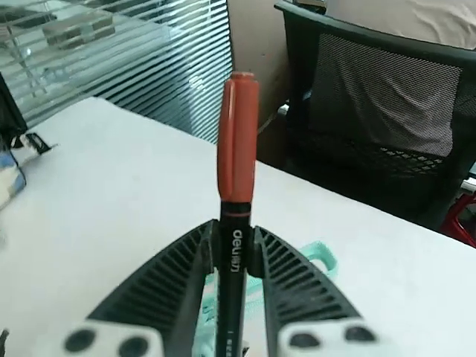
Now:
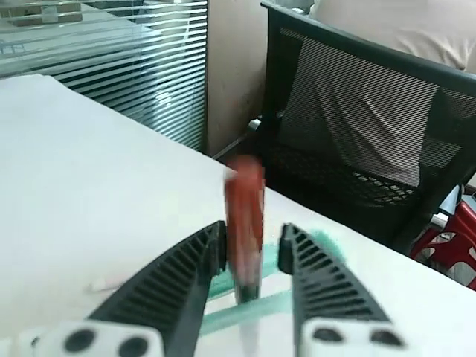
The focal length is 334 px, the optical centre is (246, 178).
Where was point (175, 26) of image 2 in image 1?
[197, 17]
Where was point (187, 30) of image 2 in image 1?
[209, 17]
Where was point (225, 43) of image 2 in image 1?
[248, 26]
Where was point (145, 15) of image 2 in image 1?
[169, 13]
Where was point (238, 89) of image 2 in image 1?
[264, 67]
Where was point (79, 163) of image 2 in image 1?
[138, 175]
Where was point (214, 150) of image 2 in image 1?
hidden
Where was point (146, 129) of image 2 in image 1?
[188, 135]
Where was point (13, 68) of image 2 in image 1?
[64, 87]
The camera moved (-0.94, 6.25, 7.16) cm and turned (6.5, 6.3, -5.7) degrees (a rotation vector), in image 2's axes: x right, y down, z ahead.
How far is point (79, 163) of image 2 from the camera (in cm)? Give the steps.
In image 1: (138, 175)
Lens distortion: small
Without the rotation = (138, 175) rotated by (-6.5, -6.3, 5.7) degrees = (94, 201)
Shift in y = 201 − 163 = 38 px
Pixels from centre = 201 − 178 = 23 px
Depth = (focal length × move down − pixels from centre × move ahead) / shift = (334 × 6.25 − 23 × 7.16) / 38 = (2087.5 − 164.68) / 38 = 1922.82 / 38 = 50.6 cm
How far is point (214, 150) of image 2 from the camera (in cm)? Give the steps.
In image 1: hidden, so can't triangulate
Depth ≈ 136.1 cm
